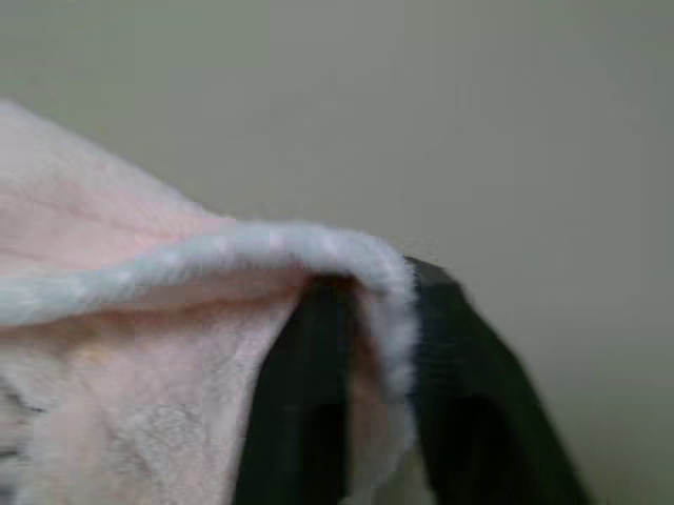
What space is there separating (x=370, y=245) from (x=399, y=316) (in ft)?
0.045

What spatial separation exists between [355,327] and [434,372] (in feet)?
0.053

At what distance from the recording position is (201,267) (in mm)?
78

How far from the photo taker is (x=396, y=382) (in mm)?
79

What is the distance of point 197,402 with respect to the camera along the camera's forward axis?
0.084 metres

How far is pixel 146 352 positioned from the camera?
0.089m

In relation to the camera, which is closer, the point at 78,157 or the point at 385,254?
the point at 385,254

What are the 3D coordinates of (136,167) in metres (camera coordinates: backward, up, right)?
(-0.112, 0.022, -0.053)

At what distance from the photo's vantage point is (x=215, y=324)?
0.090 metres

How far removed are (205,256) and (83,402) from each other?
1.61 inches

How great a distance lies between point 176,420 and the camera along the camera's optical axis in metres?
0.084

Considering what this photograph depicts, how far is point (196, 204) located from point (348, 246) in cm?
5.1

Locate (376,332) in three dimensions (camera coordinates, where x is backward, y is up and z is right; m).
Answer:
(-0.076, -0.015, 0.008)

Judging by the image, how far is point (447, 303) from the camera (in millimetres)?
70

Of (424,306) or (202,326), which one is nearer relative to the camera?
(424,306)

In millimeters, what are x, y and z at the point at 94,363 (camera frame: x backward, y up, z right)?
(-88, -24, -51)

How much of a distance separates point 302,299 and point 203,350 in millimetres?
31

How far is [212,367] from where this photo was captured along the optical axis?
8.7cm

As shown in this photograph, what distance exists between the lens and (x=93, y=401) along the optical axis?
84mm

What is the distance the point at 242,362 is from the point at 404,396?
33mm

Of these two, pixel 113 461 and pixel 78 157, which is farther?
pixel 78 157
